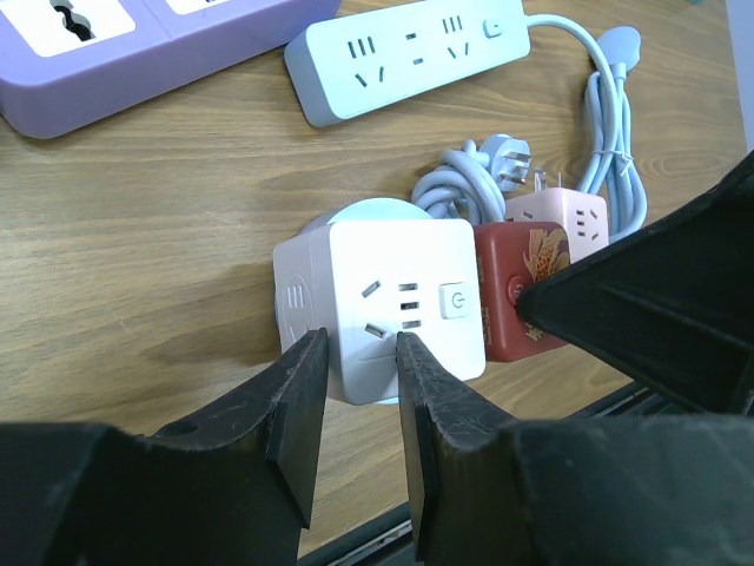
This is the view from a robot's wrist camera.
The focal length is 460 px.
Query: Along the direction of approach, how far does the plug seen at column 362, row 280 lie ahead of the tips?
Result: 1.2 cm
